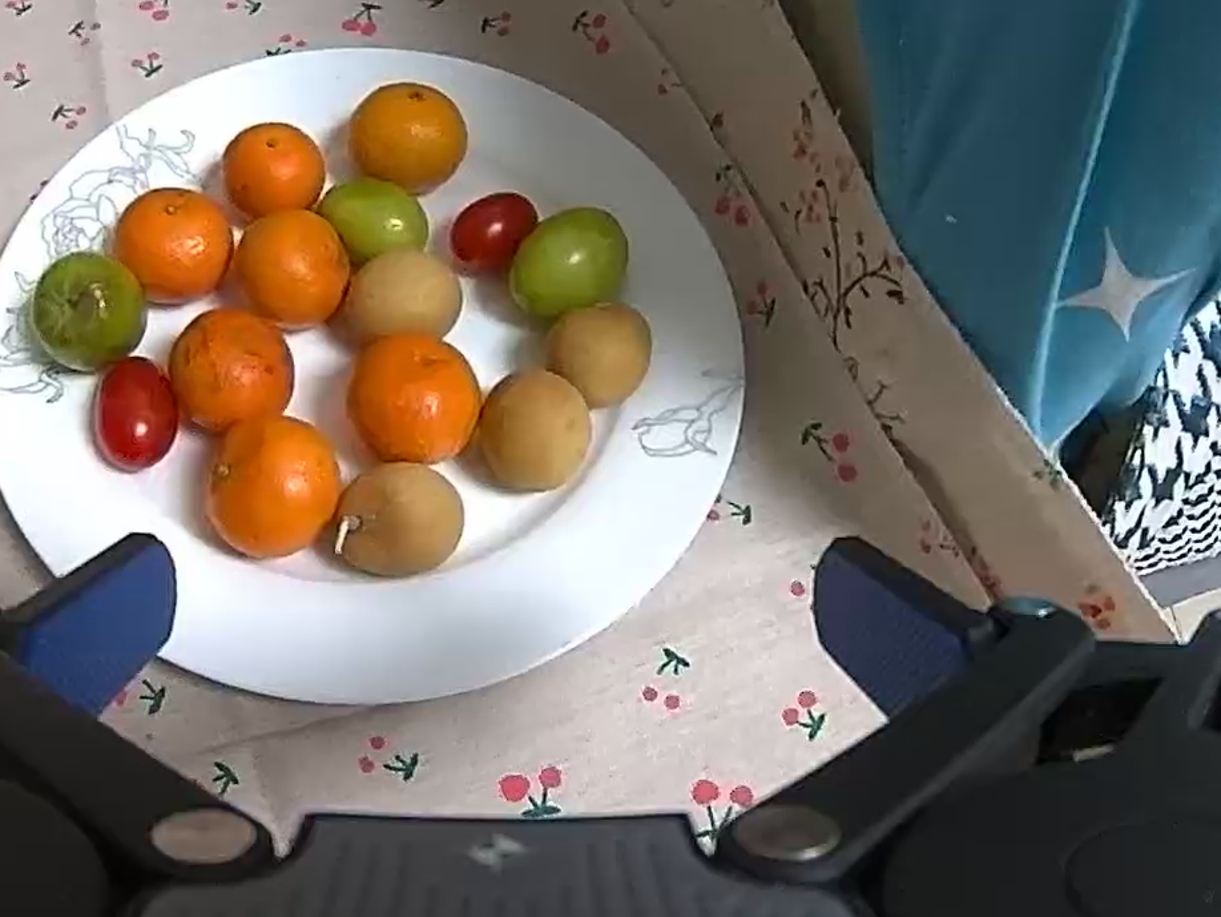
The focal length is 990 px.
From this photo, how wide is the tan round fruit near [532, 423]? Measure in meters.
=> about 0.027m
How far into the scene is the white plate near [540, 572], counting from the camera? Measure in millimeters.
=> about 226mm
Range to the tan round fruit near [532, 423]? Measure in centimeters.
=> about 23.2cm
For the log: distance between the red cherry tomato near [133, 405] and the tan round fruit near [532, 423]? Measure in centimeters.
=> about 9.6cm
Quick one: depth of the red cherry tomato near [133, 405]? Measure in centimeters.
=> about 22.8cm
